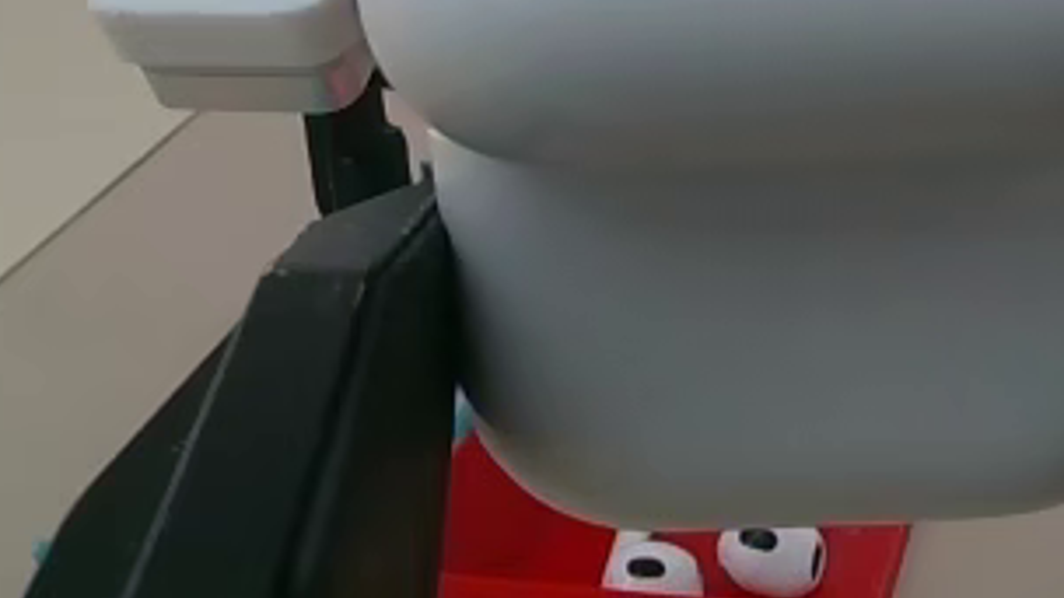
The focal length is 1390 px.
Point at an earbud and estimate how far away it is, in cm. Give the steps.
Location: (771, 561)
Opposite edges: (722, 564), (824, 564)
Apparent size = 824 - 722 = 102 px
True size: about 1.7 cm
Depth = focal length * true size / apparent size = 1390 * 1.7 / 102 = 23.2 cm
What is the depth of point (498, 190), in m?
0.087
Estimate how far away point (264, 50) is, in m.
0.226
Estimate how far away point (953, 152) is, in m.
0.082
